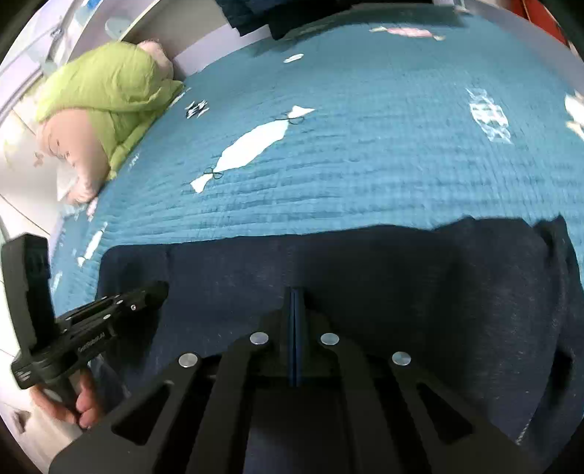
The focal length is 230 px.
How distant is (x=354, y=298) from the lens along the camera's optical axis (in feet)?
0.401

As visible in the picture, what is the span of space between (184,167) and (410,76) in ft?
1.067

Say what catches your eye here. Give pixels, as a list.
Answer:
- green blanket (108, 86)

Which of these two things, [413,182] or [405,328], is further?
[413,182]

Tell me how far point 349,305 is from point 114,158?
2.568 ft

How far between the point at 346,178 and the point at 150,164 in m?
0.425

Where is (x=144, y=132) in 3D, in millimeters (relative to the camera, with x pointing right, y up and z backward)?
(-493, 352, -586)

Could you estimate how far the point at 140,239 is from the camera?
0.273m

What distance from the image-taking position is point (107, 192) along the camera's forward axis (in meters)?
0.516

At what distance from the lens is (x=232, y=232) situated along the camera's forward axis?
0.627 ft

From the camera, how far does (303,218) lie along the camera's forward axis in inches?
6.48

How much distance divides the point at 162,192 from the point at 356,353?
331mm

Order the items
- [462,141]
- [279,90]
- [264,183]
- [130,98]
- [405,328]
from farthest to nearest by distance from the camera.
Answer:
[130,98]
[279,90]
[264,183]
[462,141]
[405,328]

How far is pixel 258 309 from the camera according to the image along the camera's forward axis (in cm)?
14.5

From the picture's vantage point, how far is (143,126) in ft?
1.894

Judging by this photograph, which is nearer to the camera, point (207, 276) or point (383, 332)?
point (383, 332)

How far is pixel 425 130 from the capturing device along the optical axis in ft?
0.491

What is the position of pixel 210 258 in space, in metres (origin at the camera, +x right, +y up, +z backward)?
(-0.069, -0.018, -0.183)
